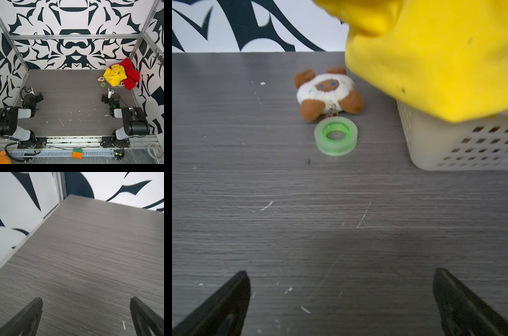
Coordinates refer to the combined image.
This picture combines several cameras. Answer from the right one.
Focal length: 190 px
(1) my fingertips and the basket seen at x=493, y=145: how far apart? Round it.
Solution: approximately 16 cm
